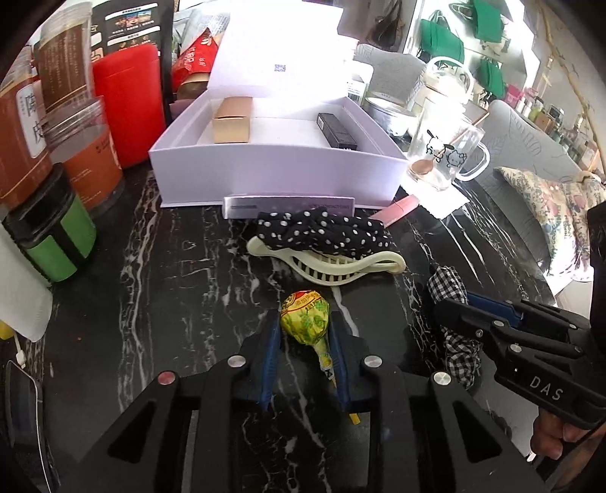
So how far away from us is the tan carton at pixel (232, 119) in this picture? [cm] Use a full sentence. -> As far as I can tell, the tan carton at pixel (232, 119) is 23.1 centimeters from the camera.
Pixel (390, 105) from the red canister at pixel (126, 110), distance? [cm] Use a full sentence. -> A string stretched from pixel (390, 105) to the red canister at pixel (126, 110) would measure 44.2 centimeters.
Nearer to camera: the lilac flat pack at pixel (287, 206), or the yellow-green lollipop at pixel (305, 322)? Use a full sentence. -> Between the yellow-green lollipop at pixel (305, 322) and the lilac flat pack at pixel (287, 206), the nearer to the camera turns out to be the yellow-green lollipop.
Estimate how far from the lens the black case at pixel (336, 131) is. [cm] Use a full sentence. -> The black case at pixel (336, 131) appears at a camera distance of 27.6 centimeters.
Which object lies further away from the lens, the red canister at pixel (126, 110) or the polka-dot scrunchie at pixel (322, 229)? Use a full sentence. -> Of the red canister at pixel (126, 110) and the polka-dot scrunchie at pixel (322, 229), the one sitting further away is the red canister.
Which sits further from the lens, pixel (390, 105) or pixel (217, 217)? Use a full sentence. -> Between pixel (217, 217) and pixel (390, 105), the greater distance from the camera belongs to pixel (390, 105).
